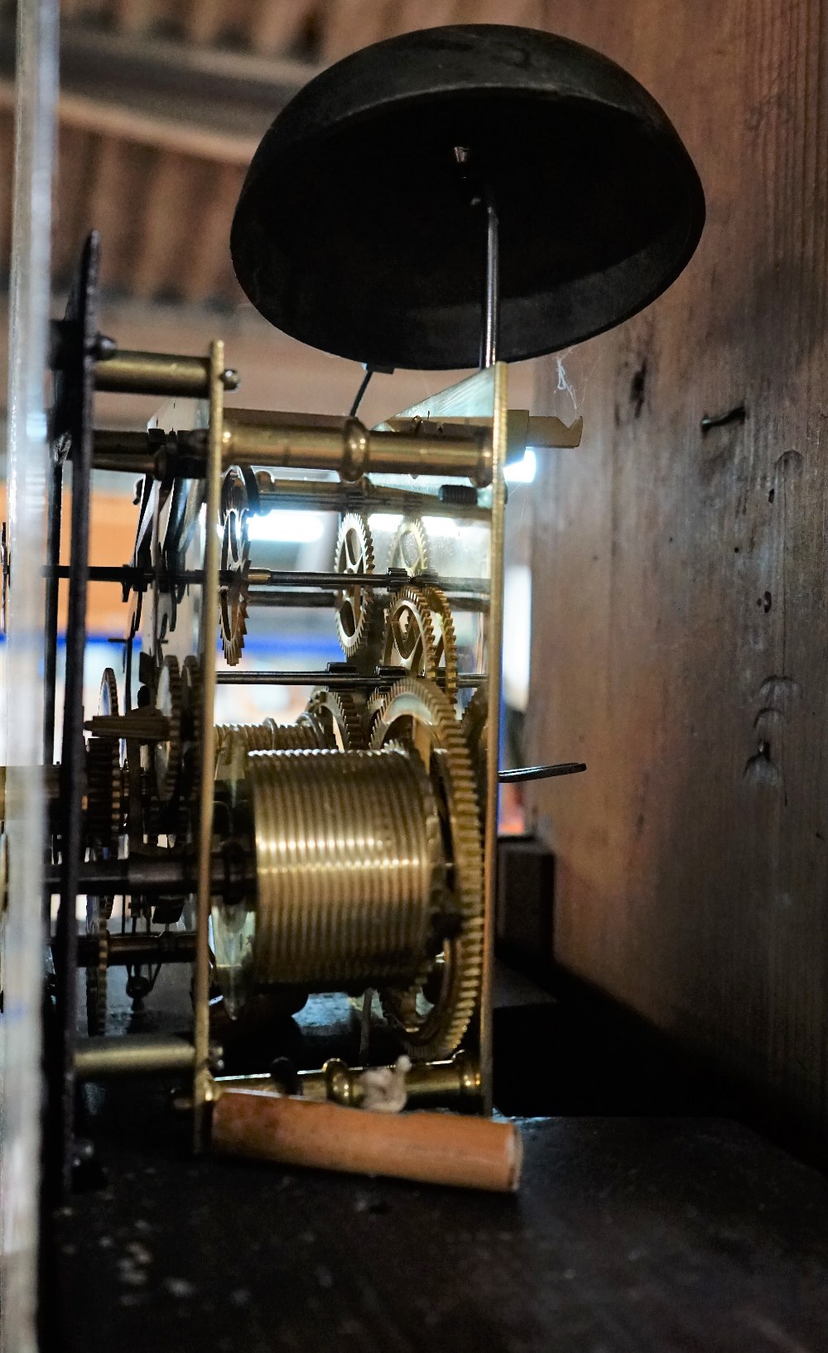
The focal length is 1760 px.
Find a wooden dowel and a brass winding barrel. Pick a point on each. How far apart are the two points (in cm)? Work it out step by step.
Wooden dowel: pixel (369, 1139), depth ~ 32.2 cm
Brass winding barrel: pixel (344, 866), depth ~ 34.5 cm
Gap across the image ~ 4.8 cm
Depth gap = 34.5 - 32.2 = 2.3 cm
Total distance = sqrt(gap across the image**2 + depth gap**2) = sqrt(4.8**2 + 2.3**2) = 5.3 cm
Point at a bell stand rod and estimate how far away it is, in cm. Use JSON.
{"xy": [491, 283], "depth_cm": 40.0}
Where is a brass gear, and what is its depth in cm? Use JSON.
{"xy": [463, 831], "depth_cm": 34.9}
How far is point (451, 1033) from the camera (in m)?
0.35
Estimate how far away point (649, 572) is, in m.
0.47
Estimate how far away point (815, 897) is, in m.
0.39
